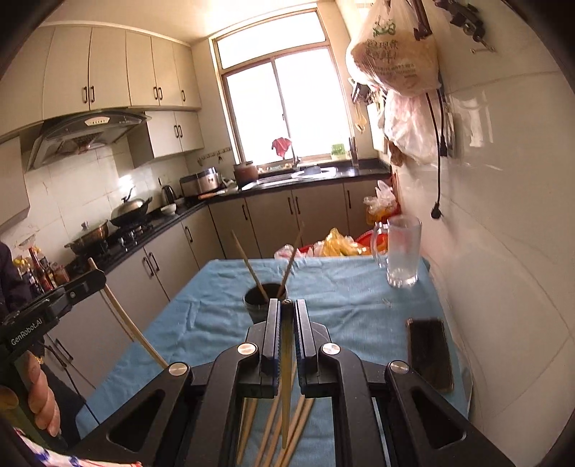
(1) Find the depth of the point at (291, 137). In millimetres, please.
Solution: 1920 mm
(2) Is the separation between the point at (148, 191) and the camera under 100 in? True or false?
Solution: true
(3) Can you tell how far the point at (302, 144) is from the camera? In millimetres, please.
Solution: 1939 mm
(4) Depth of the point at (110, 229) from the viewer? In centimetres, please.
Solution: 132.2 cm
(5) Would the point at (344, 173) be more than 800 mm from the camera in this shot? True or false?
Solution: true
